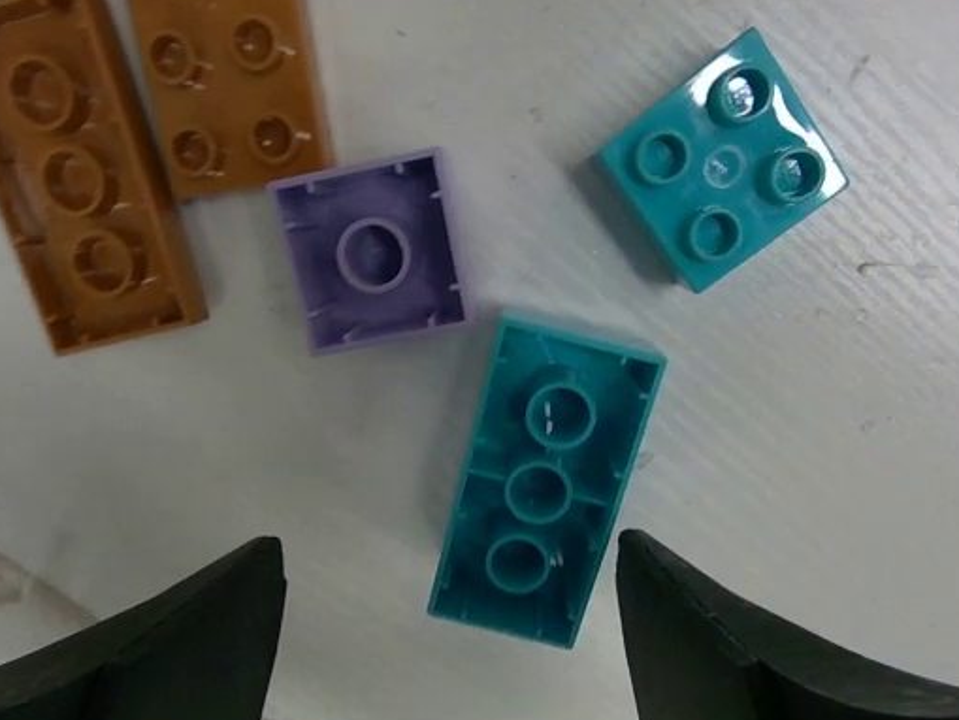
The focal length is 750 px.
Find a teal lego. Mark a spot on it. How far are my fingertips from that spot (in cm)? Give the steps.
Where the fingertips would meet: at (450, 548), depth ≈ 14.9 cm
Teal lego: at (726, 163), depth ≈ 12.6 cm
Ahead = object depth − fingertip depth = 12.6 − 14.9 = -2.3 cm
Right of the fingertips ≈ 4.8 cm
Down from the fingertips ≈ -6.8 cm
Straight-line distance = √(ahead² + right² + down²) = √((-2.3)² + 4.8² + (-6.8)²) = 8.6 cm
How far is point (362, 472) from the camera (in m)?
0.17
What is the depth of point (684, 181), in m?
0.13
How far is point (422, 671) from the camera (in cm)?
18.5
